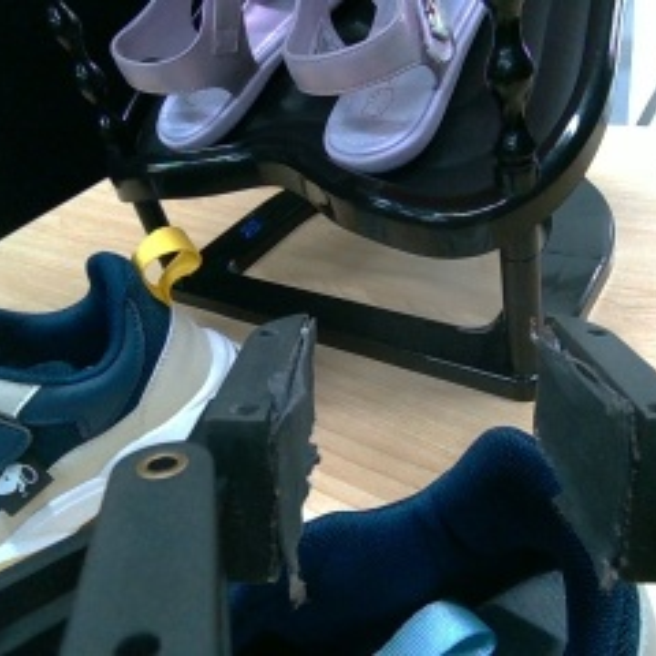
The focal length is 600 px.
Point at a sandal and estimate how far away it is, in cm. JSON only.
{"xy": [206, 64], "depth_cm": 28.4}
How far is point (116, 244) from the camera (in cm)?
49.6
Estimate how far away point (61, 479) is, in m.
0.243
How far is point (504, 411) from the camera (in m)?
0.279
